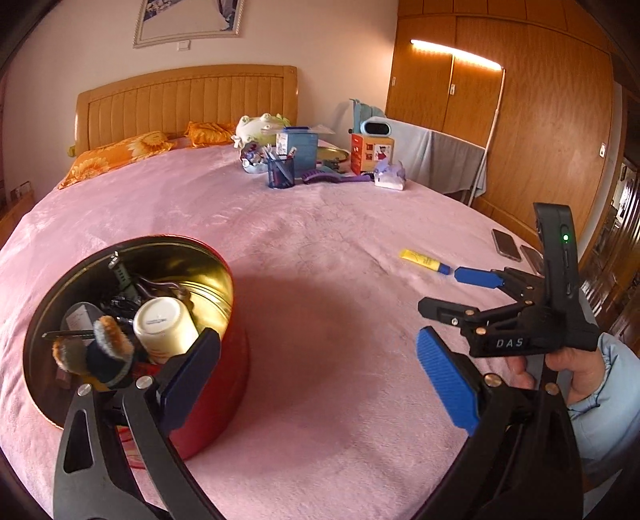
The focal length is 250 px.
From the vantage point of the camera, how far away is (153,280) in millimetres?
282

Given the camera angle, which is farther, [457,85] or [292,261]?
[457,85]

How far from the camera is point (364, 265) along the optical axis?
16.21 inches

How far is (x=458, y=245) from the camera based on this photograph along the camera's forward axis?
1.640ft

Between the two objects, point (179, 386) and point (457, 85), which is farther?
point (457, 85)

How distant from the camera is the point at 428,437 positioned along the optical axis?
0.162m

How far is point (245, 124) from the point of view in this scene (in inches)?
44.78

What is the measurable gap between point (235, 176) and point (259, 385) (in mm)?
711

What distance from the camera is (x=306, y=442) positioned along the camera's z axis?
6.33 inches

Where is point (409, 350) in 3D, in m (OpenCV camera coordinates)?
(0.105, 0.101, 0.253)

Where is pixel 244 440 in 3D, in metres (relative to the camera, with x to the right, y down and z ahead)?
(-0.061, 0.150, 0.159)

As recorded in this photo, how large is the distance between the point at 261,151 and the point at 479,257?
2.852ft

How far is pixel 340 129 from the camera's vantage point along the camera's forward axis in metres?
2.109

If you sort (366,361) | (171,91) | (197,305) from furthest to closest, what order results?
(171,91)
(197,305)
(366,361)

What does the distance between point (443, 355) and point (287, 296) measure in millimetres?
251

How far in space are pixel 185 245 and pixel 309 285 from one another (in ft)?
0.577

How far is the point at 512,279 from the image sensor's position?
18.8 cm
